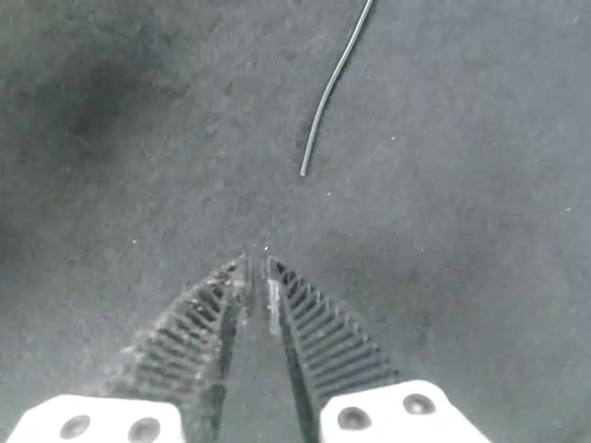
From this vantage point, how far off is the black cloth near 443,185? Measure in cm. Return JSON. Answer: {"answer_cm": 21.7}
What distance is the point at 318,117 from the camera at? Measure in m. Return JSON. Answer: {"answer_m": 0.198}
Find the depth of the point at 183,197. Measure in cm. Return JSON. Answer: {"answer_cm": 19.1}
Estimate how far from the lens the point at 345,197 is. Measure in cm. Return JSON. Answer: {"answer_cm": 20.7}
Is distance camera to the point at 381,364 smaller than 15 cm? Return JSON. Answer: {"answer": true}
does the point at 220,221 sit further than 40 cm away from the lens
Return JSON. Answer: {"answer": false}
